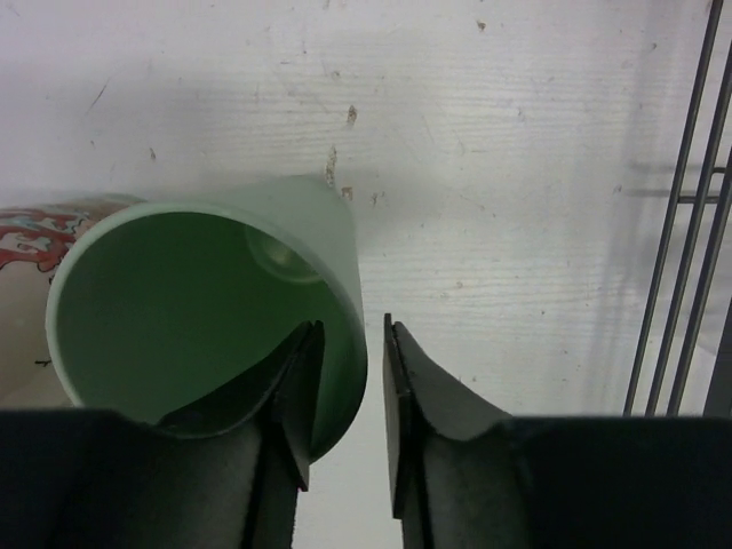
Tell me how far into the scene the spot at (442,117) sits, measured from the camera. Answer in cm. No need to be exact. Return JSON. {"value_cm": 21}
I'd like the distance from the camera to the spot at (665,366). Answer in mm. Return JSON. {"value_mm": 238}
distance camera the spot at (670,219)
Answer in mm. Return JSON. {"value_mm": 214}
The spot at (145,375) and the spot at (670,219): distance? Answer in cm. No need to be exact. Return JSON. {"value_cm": 24}
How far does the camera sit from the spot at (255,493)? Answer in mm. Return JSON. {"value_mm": 74}
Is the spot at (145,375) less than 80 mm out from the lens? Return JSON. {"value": false}
